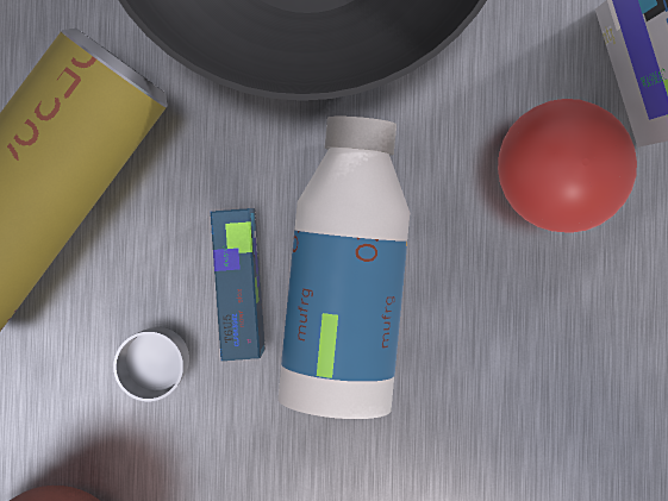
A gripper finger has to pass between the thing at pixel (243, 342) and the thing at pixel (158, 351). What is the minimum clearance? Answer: 1.7 cm
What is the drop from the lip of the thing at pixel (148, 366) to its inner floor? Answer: 1.5 cm
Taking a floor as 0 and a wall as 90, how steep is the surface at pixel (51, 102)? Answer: 9 deg
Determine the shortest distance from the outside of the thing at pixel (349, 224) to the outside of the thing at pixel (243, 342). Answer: 0.9 cm
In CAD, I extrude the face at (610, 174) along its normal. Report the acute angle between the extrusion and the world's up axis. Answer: 24 deg
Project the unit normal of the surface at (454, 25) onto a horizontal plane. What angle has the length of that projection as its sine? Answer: 67 deg
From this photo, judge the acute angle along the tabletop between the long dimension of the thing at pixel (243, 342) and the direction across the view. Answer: 86 deg
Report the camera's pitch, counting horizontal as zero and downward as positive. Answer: 87 deg
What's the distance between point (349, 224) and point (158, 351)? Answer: 11.2 cm
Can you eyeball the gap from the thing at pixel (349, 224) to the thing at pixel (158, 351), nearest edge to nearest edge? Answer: 4.3 cm
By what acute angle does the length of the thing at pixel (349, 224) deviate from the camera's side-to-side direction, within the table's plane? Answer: 84 deg
